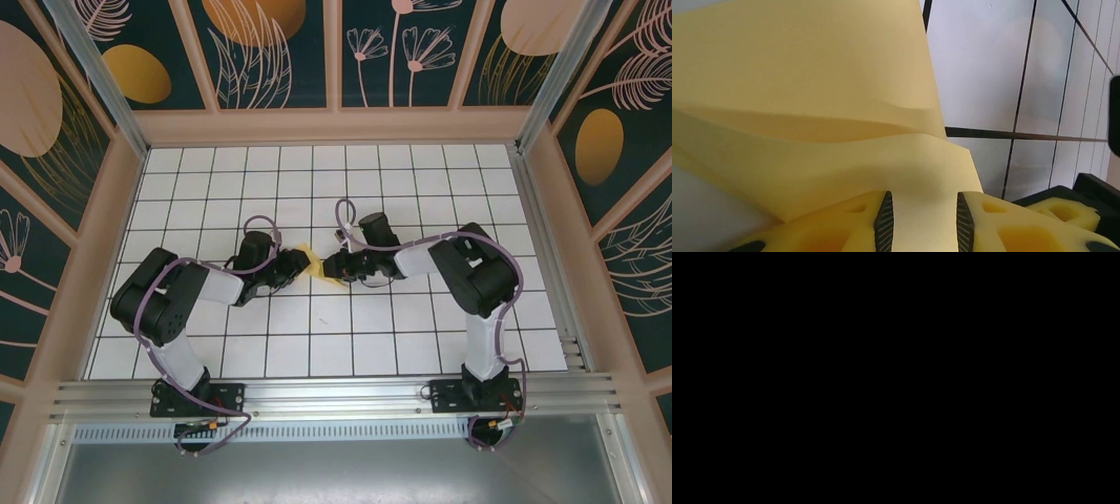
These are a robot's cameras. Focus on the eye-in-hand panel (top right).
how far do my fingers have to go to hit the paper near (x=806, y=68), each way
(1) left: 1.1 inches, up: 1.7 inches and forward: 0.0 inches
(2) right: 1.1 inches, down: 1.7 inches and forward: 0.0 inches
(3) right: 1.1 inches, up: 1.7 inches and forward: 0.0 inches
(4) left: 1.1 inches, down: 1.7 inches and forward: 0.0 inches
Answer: 1
